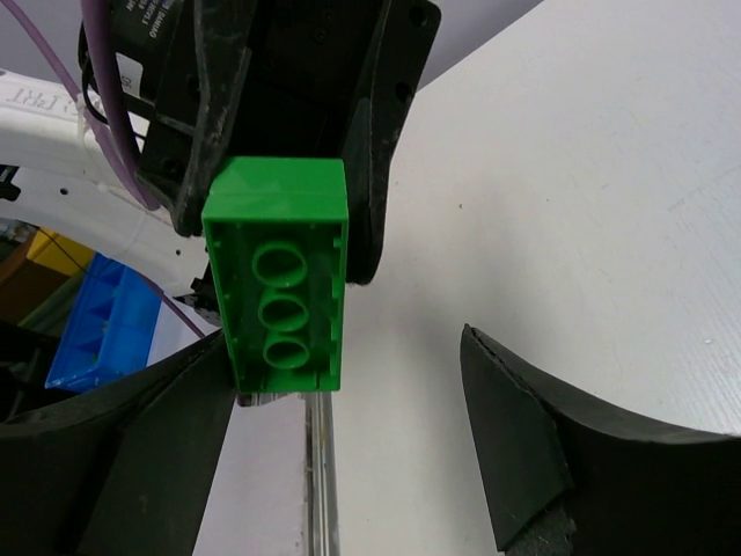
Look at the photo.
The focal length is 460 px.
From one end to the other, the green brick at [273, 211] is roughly 2.5 inches.
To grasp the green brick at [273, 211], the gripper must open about 1.2 inches.
